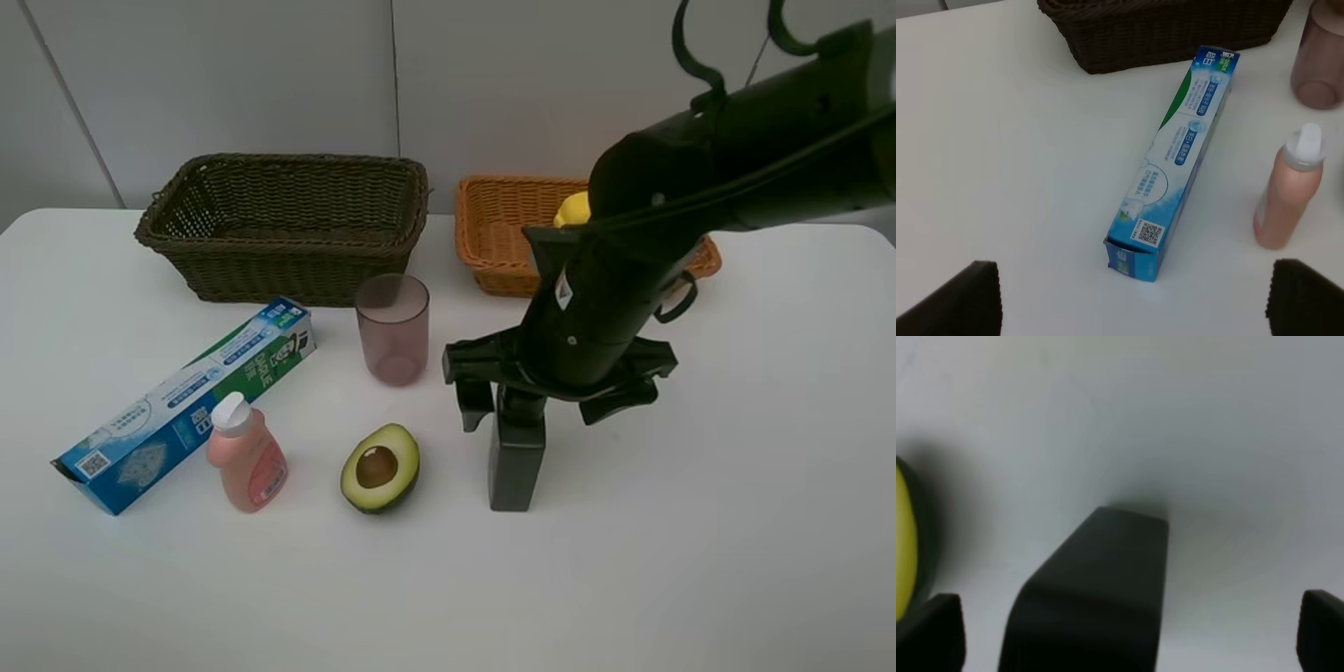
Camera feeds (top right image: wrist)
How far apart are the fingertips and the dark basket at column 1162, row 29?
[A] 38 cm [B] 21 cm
A
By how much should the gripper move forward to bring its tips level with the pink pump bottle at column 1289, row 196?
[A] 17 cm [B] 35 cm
A
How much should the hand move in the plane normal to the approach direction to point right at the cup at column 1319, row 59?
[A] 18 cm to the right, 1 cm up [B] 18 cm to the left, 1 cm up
A
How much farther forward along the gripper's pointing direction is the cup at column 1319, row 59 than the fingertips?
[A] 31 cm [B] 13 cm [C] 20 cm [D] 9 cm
A
